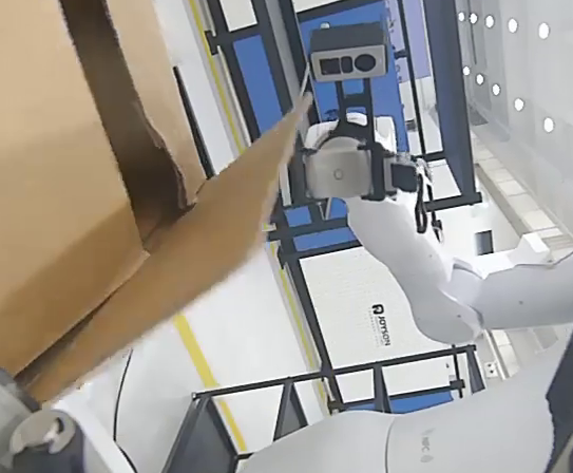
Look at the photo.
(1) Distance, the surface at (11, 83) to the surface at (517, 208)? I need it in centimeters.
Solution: 611.1 cm.
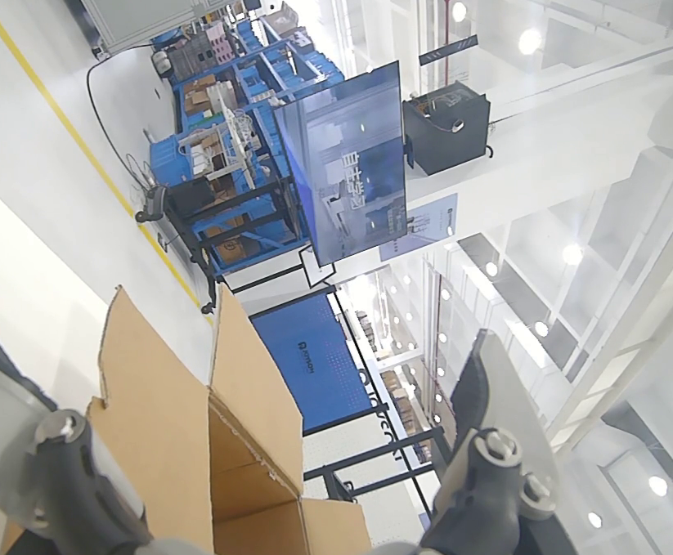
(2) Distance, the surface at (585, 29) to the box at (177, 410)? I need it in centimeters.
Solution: 538.4 cm.
